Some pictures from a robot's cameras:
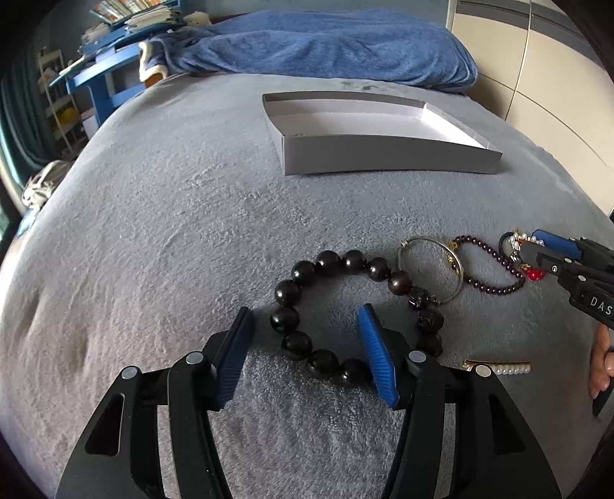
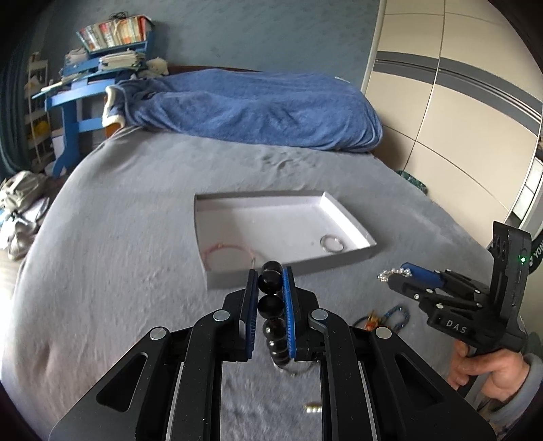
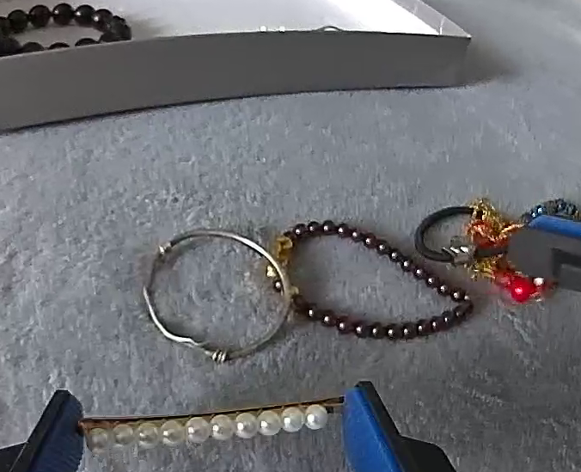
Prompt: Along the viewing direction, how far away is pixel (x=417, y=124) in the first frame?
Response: 31.7cm

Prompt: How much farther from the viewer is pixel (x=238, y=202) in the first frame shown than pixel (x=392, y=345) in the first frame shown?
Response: 9.2cm

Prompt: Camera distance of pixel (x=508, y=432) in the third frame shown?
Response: 15.4cm

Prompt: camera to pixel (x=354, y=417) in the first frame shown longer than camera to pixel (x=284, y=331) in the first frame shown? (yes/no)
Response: no

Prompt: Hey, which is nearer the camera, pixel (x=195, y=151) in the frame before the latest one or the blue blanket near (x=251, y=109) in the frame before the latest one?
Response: pixel (x=195, y=151) in the frame before the latest one

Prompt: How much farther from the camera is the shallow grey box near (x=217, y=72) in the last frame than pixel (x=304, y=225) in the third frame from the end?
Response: 7.9cm

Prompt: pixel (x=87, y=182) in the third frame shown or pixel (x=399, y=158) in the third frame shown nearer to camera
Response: pixel (x=87, y=182) in the third frame shown

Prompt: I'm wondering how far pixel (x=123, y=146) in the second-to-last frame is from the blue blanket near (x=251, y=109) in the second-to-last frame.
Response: 55.7cm

